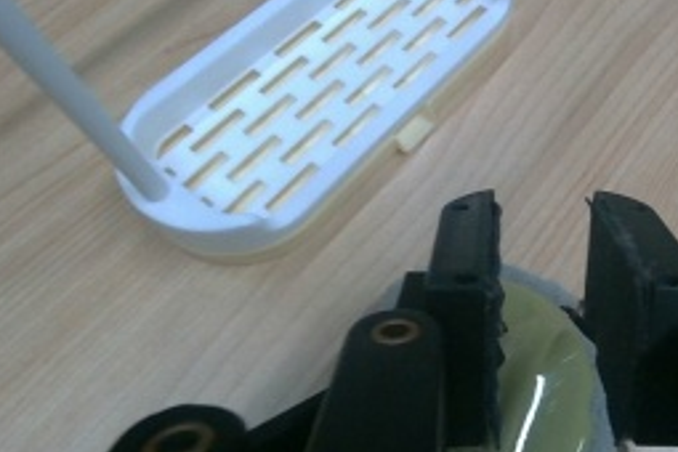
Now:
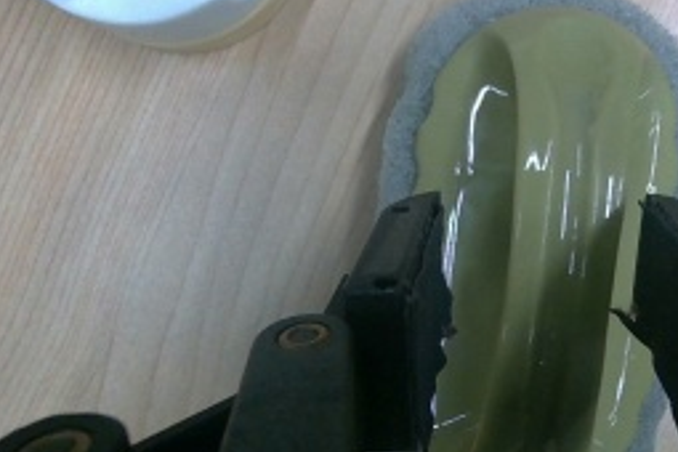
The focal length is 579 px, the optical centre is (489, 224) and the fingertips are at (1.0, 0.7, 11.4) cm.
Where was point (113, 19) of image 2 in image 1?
[170, 223]
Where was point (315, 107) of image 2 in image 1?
[298, 325]
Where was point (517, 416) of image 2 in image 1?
out of view
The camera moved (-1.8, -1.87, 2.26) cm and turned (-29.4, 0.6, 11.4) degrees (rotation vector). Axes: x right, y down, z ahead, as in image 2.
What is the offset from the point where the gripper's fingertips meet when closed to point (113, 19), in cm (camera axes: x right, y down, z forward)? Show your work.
Match in image 1: (170, 223)
Lens distortion: small
Corrected for the turn = (170, 223) rotated by (29.4, -0.6, -11.4) degrees = (100, -24)
Disparity in y = -24 − 19 = -43 px
Pixels from centre = -24 − 224 = -248 px
Depth = (focal length × move down − pixels from centre × move ahead) ÷ disparity = (579 × (-1.87) − (-248) × 2.26) ÷ (-43) = (-1082.73 − (-560.48)) ÷ (-43) = -522.25 ÷ (-43) = 12.1 cm
Right of the camera = (x − centre x) × depth ÷ focal length = (113 − 489) × 12.1 ÷ 579 = -7.9 cm
Down from the camera = (y − centre y) × depth ÷ focal length = (19 − 224) × 12.1 ÷ 579 = -4.3 cm
From the fingertips = (right, down, depth) − fingertips = (-7.9, -4.3, 12.1) − (1.0, 0.7, 11.4) = (-8.9, -5.0, 0.7) cm
Would closing now pinch that exact spot? no
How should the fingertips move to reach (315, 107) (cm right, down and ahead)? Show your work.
Match in image 1: (298, 325)
Lens distortion: small
Corrected for the turn = (298, 325) rotated by (29.4, -0.6, -11.4) degrees = (280, 60)
Disparity in y = 60 − 107 = -47 px
Pixels from centre = 60 − 224 = -164 px
Depth = (focal length × move down − pixels from centre × move ahead) ÷ disparity = (579 × (-1.87) − (-164) × 2.26) ÷ (-47) = (-1082.73 − (-370.64)) ÷ (-47) = -712.09 ÷ (-47) = 15.2 cm
Right of the camera = (x − centre x) × depth ÷ focal length = (315 − 489) × 15.2 ÷ 579 = -4.6 cm
Down from the camera = (y − centre y) × depth ÷ focal length = (107 − 224) × 15.2 ÷ 579 = -3.1 cm
From the fingertips = (right, down, depth) − fingertips = (-4.6, -3.1, 15.2) − (1.0, 0.7, 11.4) = (-5.6, -3.8, 3.8) cm
Would closing now pinch that exact spot? no
